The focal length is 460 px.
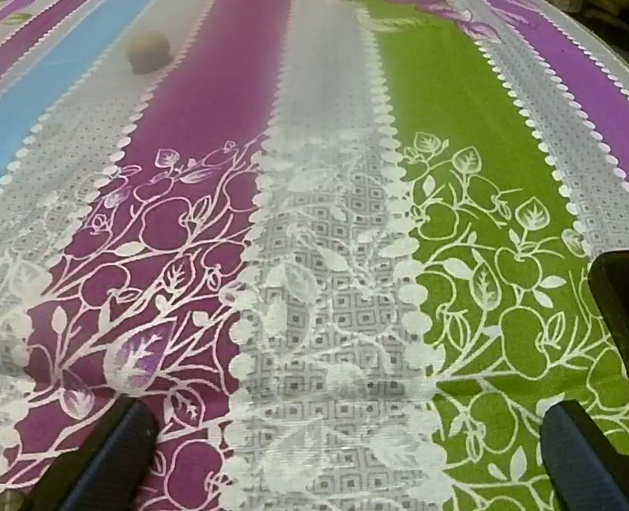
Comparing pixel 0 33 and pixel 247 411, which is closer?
pixel 247 411

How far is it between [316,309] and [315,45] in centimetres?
17.6

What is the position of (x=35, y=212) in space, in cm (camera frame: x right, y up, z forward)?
(-10.7, 1.8, 15.2)

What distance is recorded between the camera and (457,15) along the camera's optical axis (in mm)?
275

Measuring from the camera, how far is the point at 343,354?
114 mm

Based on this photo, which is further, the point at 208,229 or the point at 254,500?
the point at 208,229

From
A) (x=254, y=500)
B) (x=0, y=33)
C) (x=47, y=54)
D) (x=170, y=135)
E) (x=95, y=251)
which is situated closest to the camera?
(x=254, y=500)

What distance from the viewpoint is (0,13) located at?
0.395 m

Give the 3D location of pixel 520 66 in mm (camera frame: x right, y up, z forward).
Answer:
(113, 108, 224)

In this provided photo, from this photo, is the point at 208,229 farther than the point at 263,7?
No

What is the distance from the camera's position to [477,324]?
4.63 inches

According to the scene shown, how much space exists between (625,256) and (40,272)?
0.192 m

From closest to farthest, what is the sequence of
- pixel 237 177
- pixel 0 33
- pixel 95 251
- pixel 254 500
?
pixel 254 500, pixel 95 251, pixel 237 177, pixel 0 33

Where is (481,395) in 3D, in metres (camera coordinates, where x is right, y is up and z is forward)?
(0.041, -0.035, 0.105)

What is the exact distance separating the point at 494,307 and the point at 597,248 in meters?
0.052

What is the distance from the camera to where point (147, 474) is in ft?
0.304

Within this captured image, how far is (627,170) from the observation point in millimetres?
166

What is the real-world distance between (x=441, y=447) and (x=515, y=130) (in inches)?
5.52

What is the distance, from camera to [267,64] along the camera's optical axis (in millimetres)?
224

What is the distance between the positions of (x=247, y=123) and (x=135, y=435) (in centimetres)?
13.2

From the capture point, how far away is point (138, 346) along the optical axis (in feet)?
0.377

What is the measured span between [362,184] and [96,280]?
0.302 ft

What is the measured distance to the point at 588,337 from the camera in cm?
11.3
